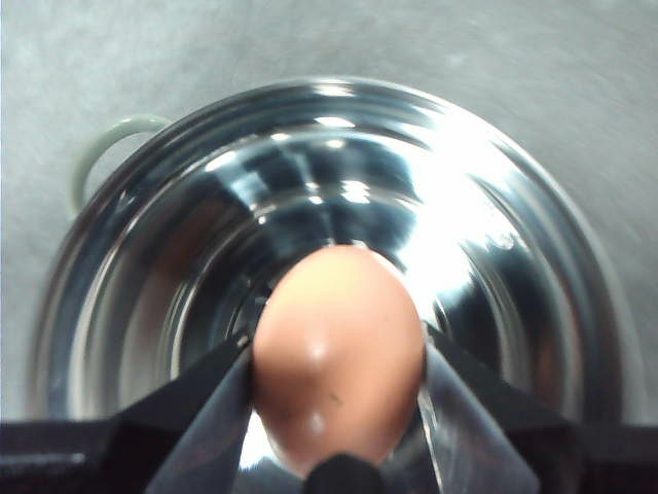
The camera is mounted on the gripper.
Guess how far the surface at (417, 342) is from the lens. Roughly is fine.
That's 11 centimetres.

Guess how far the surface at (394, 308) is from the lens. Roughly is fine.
That's 11 centimetres.

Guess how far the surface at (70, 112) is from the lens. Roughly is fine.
That's 40 centimetres.

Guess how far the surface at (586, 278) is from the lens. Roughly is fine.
That's 18 centimetres.

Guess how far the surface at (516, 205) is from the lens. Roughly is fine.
That's 20 centimetres.

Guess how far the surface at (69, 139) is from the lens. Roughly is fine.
That's 39 centimetres.

